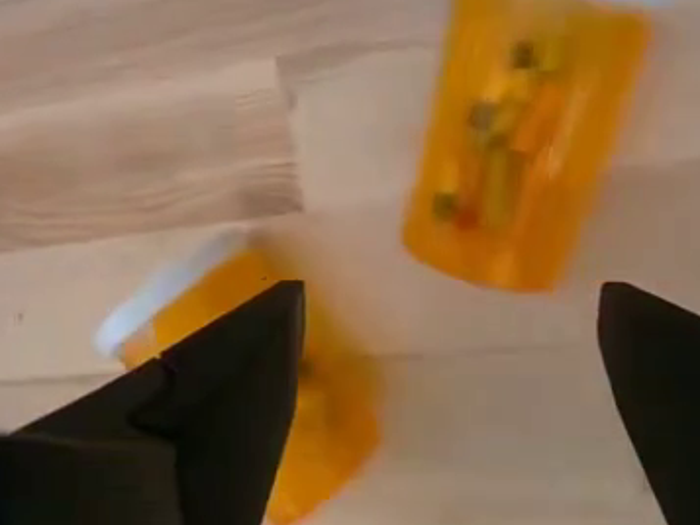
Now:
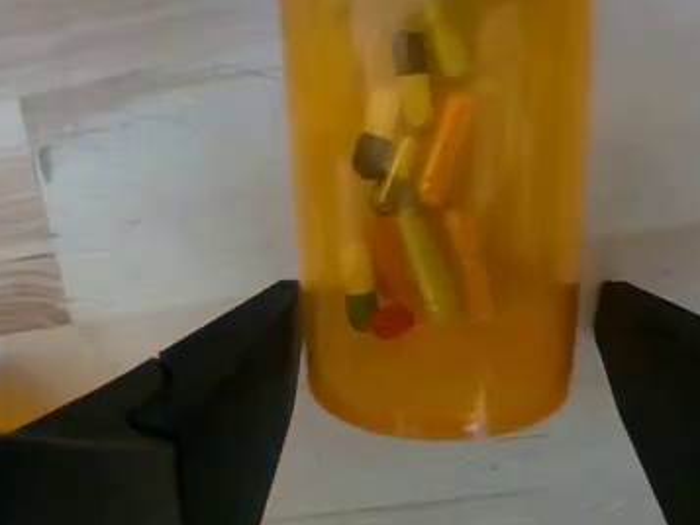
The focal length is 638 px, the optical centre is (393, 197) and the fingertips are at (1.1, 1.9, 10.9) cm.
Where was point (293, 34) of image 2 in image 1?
[453, 35]
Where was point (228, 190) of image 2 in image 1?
[414, 123]
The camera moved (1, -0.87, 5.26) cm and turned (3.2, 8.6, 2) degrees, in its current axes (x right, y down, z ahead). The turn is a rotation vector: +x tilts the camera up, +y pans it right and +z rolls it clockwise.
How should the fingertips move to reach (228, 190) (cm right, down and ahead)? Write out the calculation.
Match in image 1: (414, 123)
Lens distortion: small
Without the rotation = (414, 123) rotated by (-3.2, -8.6, -2) degrees = (316, 160)
Shift in x = 316 - 228 = 88 px
Pixels from centre = 316 - 393 = -77 px
Depth = (focal length * move right - pixels from centre * move ahead) / shift = (638 * 1 - (-77) * 5.26) / 88 = (638 - (-405.02)) / 88 = 1043.02 / 88 = 11.9 cm
Right of the camera = (x - centre x) * depth / focal length = (228 - 393) * 11.9 / 638 = -3.1 cm
Down from the camera = (y - centre y) * depth / focal length = (190 - 197) * 11.9 / 638 = -0.1 cm
From the fingertips = (right, down, depth) - fingertips = (-3.1, -0.1, 11.9) - (1.1, 1.9, 10.9) = (-4.2, -2.0, 1.0) cm
Would closing now pinch that exact spot? no
